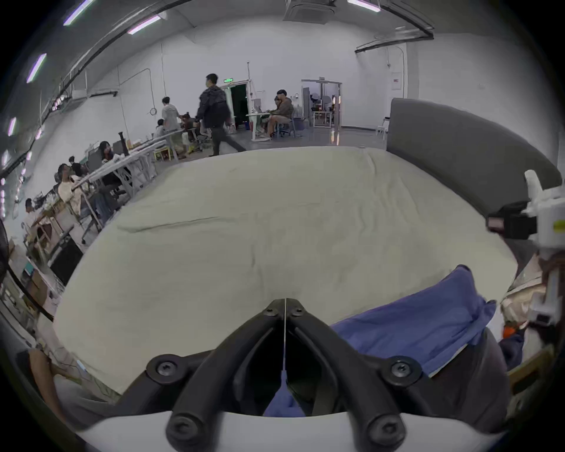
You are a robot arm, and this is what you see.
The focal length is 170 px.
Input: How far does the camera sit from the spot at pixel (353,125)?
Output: Around 627.0 centimeters.
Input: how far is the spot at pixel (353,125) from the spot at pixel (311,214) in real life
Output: Around 795.6 centimeters.
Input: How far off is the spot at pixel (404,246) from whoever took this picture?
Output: Around 38.6 centimeters.
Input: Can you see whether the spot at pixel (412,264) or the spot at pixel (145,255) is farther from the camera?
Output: The spot at pixel (145,255).
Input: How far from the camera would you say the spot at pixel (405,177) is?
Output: Around 75.3 centimeters.
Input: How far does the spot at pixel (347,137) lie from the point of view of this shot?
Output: Around 456.6 centimeters.
